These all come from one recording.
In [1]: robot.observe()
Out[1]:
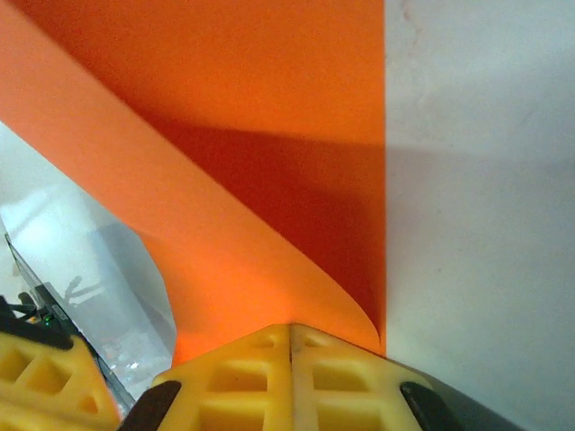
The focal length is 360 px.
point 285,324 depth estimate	8.9 centimeters.
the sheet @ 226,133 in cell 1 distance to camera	7.3 centimeters.
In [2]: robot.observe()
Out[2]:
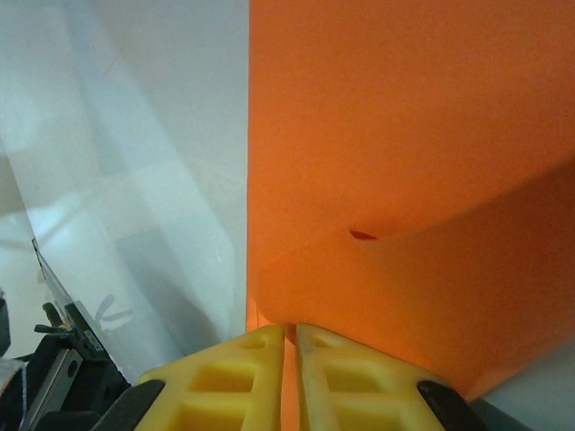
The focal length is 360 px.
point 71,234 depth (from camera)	30.0 centimeters.
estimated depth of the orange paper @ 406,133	5.5 centimeters.
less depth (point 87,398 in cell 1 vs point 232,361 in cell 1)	Point 232,361 in cell 1.
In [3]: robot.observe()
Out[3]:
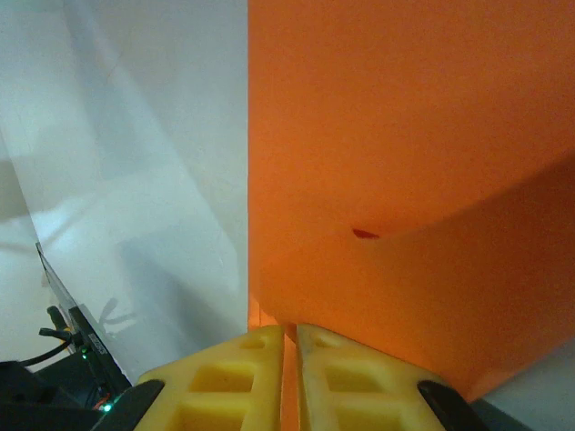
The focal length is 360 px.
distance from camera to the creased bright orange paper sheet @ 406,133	5.6 centimeters.
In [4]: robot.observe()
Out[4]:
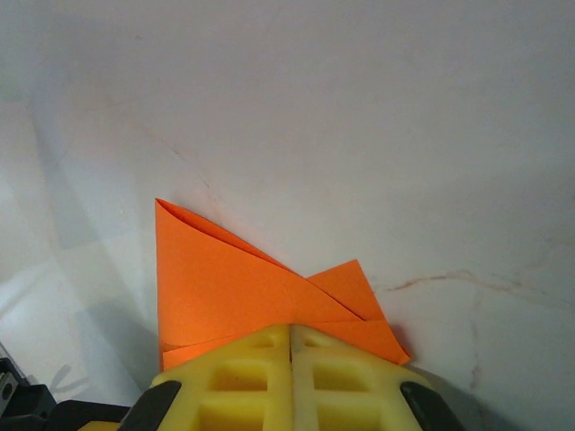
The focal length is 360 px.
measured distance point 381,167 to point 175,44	7.2 centimeters.
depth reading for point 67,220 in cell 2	30.3 centimeters.
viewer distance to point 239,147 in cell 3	8.9 centimeters.
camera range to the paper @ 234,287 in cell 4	10.2 centimeters.
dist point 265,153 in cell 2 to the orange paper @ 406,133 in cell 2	3.5 centimeters.
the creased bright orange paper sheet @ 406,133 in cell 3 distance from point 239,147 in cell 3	4.5 centimeters.
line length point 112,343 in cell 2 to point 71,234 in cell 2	10.3 centimeters.
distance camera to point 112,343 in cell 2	31.5 centimeters.
